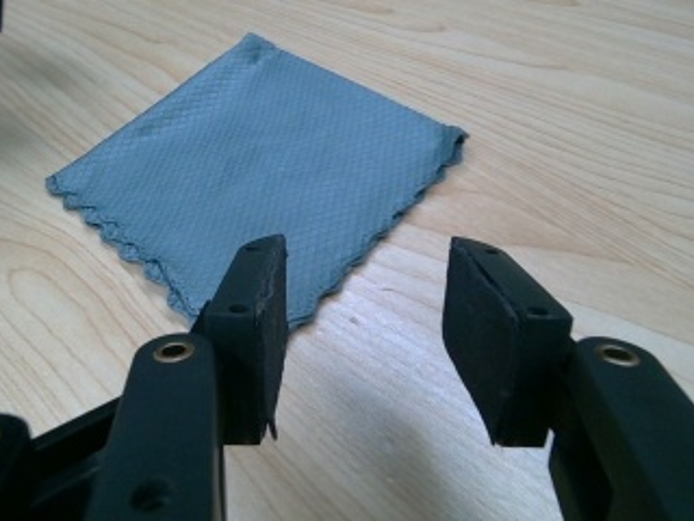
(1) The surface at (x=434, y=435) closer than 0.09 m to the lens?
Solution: no
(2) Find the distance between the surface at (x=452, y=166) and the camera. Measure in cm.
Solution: 18.7
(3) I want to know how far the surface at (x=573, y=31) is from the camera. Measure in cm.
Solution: 24.3
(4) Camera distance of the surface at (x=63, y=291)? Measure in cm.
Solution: 15.6
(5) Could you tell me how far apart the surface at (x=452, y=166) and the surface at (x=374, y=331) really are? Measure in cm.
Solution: 7.9
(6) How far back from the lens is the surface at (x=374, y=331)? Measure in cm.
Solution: 14.5
